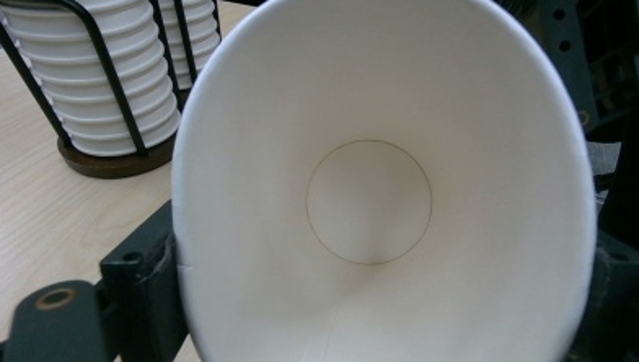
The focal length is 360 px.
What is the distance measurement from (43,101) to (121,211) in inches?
3.82

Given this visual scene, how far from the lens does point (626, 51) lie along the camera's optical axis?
10.8 cm

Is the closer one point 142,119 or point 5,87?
point 142,119

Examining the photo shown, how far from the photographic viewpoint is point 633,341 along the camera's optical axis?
0.06 meters

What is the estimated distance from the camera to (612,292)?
62mm

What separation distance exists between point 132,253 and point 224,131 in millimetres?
30

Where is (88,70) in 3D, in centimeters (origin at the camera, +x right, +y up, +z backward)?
(-14.7, 7.0, -22.6)

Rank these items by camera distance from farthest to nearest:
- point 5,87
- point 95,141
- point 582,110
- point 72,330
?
1. point 5,87
2. point 95,141
3. point 582,110
4. point 72,330

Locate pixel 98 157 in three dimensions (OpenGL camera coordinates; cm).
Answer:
(-16.9, 1.8, -27.2)

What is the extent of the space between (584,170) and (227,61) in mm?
71

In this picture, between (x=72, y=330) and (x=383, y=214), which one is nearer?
(x=72, y=330)

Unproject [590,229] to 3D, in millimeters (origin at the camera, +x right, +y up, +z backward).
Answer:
(49, -9, -63)

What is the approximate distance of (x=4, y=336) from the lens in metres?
0.19

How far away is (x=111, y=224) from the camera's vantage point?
0.24m

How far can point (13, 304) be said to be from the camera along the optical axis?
0.20m

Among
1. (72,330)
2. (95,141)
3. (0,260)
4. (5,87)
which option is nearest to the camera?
(72,330)

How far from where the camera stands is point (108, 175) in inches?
10.65

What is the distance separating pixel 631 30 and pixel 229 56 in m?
0.12

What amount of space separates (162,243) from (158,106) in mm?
231

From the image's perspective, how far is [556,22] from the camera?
0.12 metres

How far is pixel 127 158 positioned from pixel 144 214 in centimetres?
5.3

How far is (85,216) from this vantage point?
24.7 cm

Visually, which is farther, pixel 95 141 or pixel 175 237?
pixel 95 141
